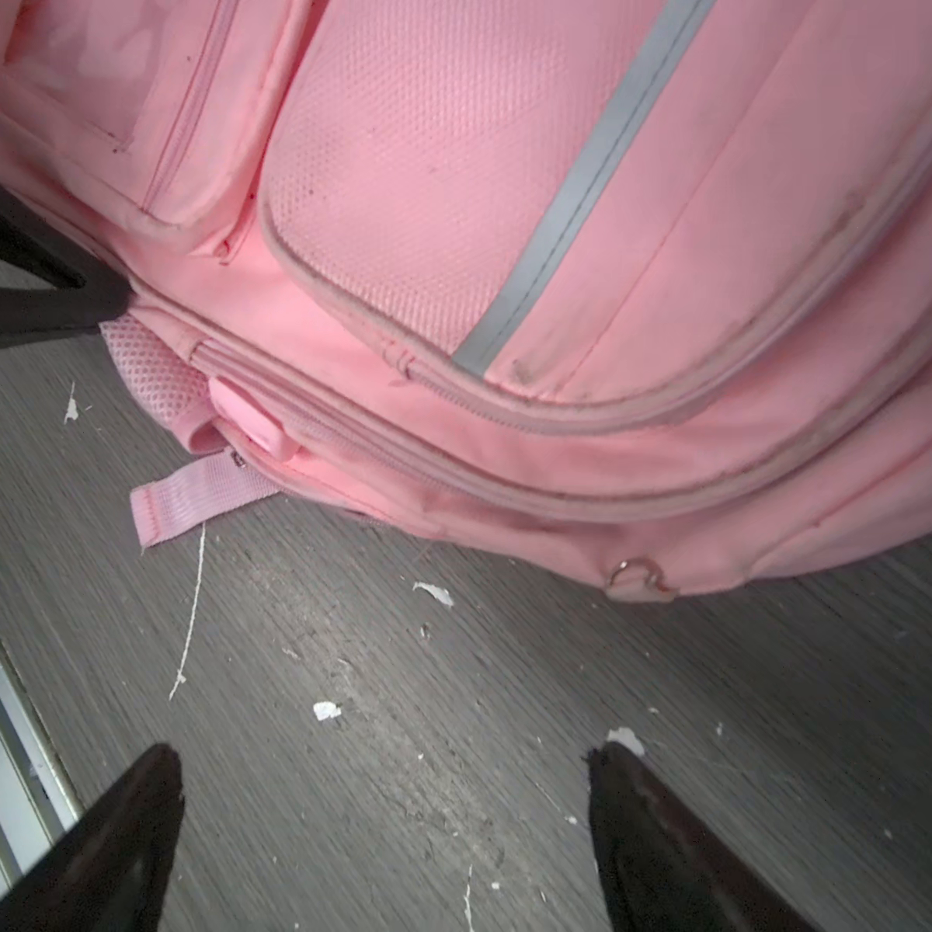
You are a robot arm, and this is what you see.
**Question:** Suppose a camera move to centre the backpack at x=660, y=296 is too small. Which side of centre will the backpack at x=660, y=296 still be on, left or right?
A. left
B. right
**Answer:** B.

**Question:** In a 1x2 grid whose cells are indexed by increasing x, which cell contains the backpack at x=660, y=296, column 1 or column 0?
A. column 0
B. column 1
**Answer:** B.

